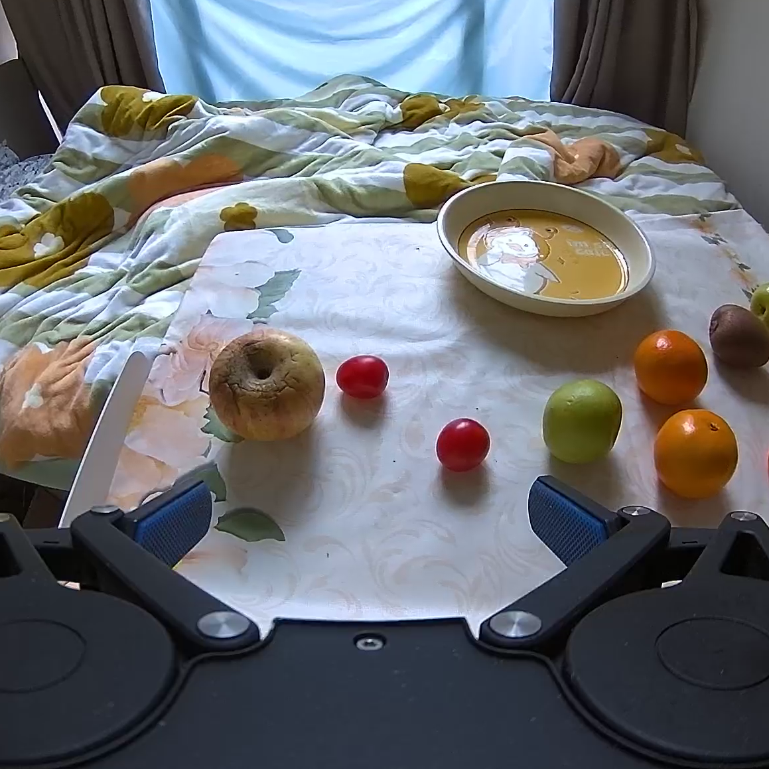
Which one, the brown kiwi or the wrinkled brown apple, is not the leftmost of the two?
The brown kiwi.
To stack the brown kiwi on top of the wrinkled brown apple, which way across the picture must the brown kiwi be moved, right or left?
Left.
